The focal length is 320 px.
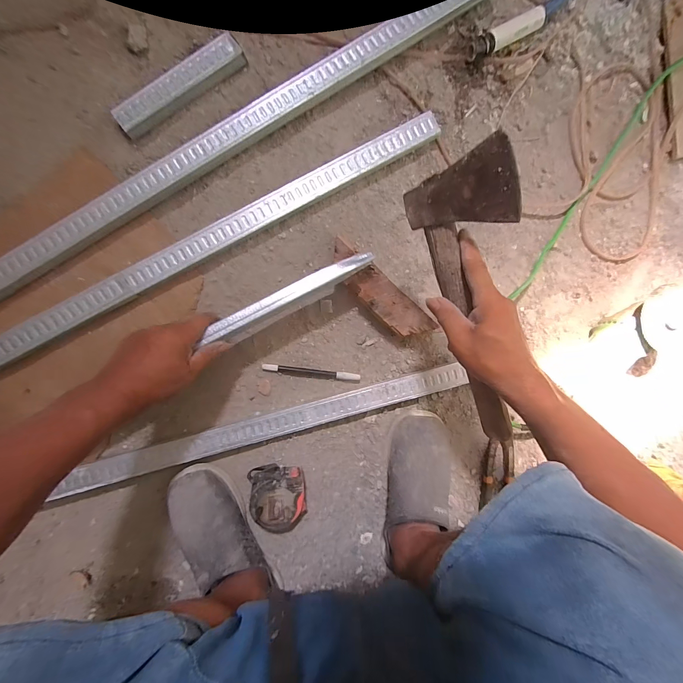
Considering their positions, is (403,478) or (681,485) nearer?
(403,478)

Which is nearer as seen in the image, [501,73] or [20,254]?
[20,254]

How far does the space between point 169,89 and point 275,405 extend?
1.449 feet

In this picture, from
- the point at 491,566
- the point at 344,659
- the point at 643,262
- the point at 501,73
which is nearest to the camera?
the point at 491,566

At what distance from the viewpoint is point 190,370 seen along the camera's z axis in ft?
1.203

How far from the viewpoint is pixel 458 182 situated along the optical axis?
0.948ft

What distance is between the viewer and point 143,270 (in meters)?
0.420

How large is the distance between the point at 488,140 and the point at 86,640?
1.467 ft

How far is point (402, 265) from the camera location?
0.491 meters

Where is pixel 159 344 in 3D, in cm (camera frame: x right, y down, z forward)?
(-19.2, 0.3, 33.5)

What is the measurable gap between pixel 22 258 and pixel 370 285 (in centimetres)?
44.3

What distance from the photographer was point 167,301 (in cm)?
45.0

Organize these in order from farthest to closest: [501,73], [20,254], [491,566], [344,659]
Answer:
[501,73] > [20,254] > [344,659] > [491,566]

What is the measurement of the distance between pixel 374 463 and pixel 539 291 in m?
0.386

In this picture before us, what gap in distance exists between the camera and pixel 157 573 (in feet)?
1.561

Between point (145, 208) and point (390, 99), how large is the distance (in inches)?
14.86

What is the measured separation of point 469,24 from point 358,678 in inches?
31.25

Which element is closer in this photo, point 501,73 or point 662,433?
point 501,73

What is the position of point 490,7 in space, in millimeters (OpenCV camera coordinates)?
(216, -485, 462)

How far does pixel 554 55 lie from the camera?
0.483 meters

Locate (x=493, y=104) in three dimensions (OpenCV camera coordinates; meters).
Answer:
(0.230, -0.359, 0.482)

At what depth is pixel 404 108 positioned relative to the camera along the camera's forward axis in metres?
0.467

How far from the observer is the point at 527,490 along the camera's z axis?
0.710 feet
